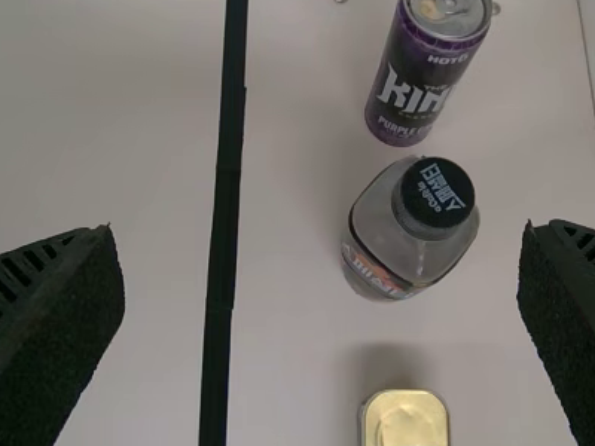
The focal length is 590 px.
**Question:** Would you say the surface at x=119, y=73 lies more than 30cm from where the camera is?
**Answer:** Yes.

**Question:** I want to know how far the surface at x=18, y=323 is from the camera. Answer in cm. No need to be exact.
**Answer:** 8cm.

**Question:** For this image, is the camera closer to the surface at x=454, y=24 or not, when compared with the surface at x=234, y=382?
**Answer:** Yes.

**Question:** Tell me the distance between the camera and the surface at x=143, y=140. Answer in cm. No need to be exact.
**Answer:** 46cm.

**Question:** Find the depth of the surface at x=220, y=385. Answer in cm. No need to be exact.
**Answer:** 41cm.

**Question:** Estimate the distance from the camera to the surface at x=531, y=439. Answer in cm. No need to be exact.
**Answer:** 41cm.

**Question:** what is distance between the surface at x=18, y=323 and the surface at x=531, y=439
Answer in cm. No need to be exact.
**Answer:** 41cm.

